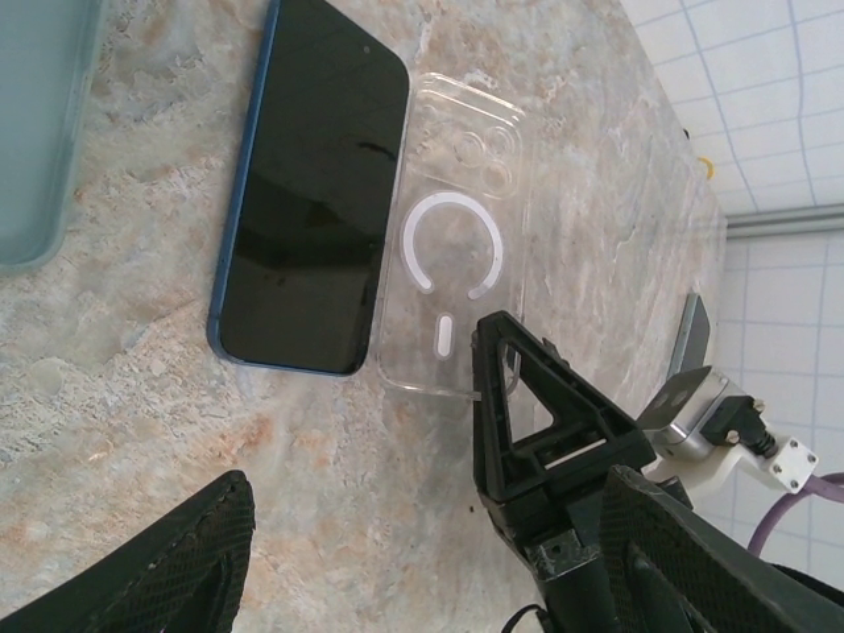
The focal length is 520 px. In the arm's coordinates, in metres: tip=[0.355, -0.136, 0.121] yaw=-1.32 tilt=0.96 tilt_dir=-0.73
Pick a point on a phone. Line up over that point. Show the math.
Phone: at (318, 165)
Spot straight below the gripper: (162, 418)
Gap right in the image ≈ 0.057 m
Gap up in the image ≈ 0.093 m
Image right, in the arm's axes = (cos(yaw), sin(yaw)) = (cos(-1.32), sin(-1.32)) = (0.248, -0.969)
Image up, in the arm's axes = (-sin(yaw), cos(yaw)) = (0.969, 0.248)
Move = gap right × image right + gap up × image up = 0.057 × (0.248, -0.969) + 0.093 × (0.969, 0.248) = (0.104, -0.032) m
Target = tip + move = (0.355, -0.136) + (0.104, -0.032) = (0.459, -0.168) m
Length of the move = √(0.104² + (-0.032)²) = 0.109 m
Lined up already (within 0.02 m)? 0.109 ≥ 0.02, so no
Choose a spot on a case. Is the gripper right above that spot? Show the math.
Case: at (455, 247)
Spot straight below the gripper: (162, 418)
Gap right in the image ≈ 0.156 m
Gap up in the image ≈ 0.070 m
Image right, in the arm's axes = (cos(yaw), sin(yaw)) = (cos(-1.32), sin(-1.32)) = (0.248, -0.969)
Image up, in the arm's axes = (-sin(yaw), cos(yaw)) = (0.969, 0.248)
Move = gap right × image right + gap up × image up = 0.156 × (0.248, -0.969) + 0.070 × (0.969, 0.248) = (0.107, -0.134) m
Target = tip + move = (0.355, -0.136) + (0.107, -0.134) = (0.462, -0.270) m
Length of the move = √(0.107² + (-0.134)²) = 0.171 m
Lined up (within 0.02 m)? 0.171 ≥ 0.02, so no
